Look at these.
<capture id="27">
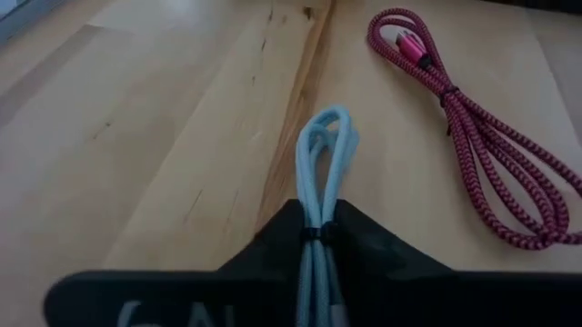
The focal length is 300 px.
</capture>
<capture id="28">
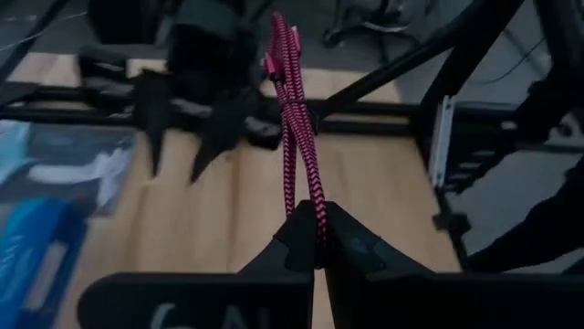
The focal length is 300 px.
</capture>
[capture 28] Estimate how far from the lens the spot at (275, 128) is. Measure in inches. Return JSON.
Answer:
{"result_in": 12.3}
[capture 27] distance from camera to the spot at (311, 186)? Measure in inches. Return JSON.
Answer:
{"result_in": 4.1}
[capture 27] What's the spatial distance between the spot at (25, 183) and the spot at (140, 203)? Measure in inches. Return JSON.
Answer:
{"result_in": 1.9}
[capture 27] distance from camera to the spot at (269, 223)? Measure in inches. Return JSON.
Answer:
{"result_in": 3.3}
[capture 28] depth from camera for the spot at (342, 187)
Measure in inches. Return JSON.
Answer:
{"result_in": 19.3}
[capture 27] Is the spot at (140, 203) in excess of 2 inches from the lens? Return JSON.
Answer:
{"result": true}
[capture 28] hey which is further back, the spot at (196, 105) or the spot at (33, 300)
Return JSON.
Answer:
{"result": "spot at (33, 300)"}
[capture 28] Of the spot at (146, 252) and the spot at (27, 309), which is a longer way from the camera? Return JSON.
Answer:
{"result": "spot at (146, 252)"}
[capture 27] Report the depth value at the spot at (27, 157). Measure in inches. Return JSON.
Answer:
{"result_in": 4.9}
